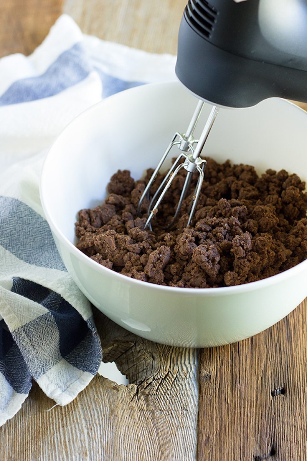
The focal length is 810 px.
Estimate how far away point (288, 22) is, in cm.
61.5
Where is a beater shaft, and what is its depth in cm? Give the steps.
Pixel: (187, 164)
Opposite edges: (145, 228), (215, 105)
Size in pixels = sqrt((215 - 145)^2 + (228 - 105)^2) = 142 px
Real size: about 13.0 cm
Depth = focal length * real size / size in pixels = 810 * 13.0 / 142 = 74.2 cm
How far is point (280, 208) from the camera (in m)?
0.777
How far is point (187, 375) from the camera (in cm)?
72.8
